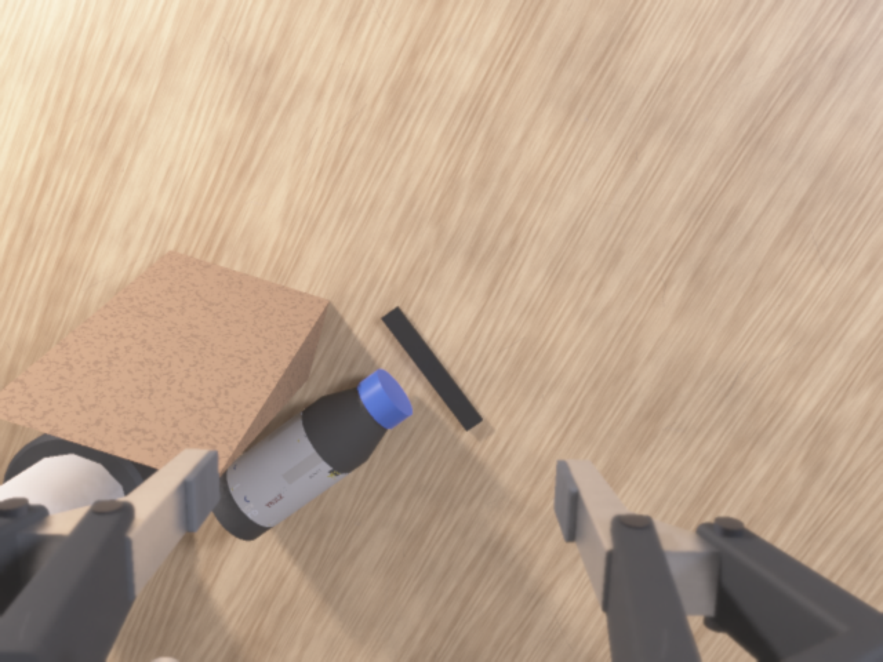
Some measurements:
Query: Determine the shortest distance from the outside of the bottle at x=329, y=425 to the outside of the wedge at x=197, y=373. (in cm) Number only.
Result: 1.0
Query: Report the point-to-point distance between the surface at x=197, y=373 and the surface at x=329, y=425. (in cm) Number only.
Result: 7.6
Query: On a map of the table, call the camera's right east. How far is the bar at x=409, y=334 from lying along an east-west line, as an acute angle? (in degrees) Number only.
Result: 54
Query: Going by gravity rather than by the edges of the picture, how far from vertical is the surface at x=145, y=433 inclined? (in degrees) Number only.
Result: 19
